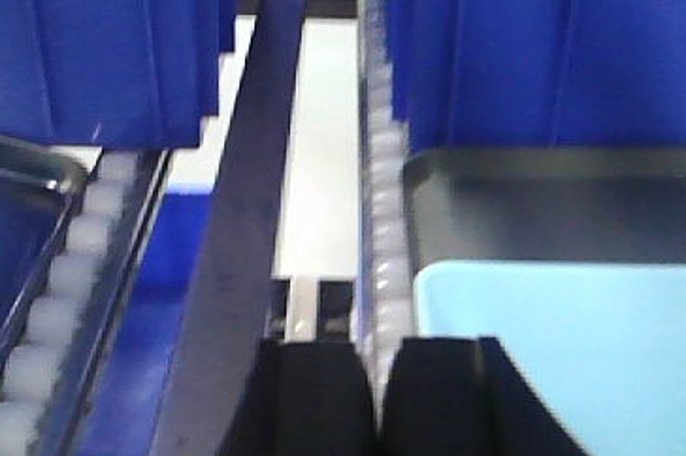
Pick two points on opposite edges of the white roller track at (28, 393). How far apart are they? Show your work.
Actual size: about 2.4 cm
Opposite edges: (2, 384), (50, 401)
Size in pixels = sqrt((50 - 2)^2 + (401 - 384)^2) = 51 px
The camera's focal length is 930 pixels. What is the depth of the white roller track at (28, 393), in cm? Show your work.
Distance = focal length * actual size / size in pixels = 930 * 2.4 / 51 = 43.8 cm
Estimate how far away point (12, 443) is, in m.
0.40
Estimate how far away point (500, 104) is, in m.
0.59
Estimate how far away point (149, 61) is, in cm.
56.7
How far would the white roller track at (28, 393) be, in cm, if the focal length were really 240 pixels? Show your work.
Distance = focal length * actual size / size in pixels = 240 * 2.4 / 51 = 11.3 cm
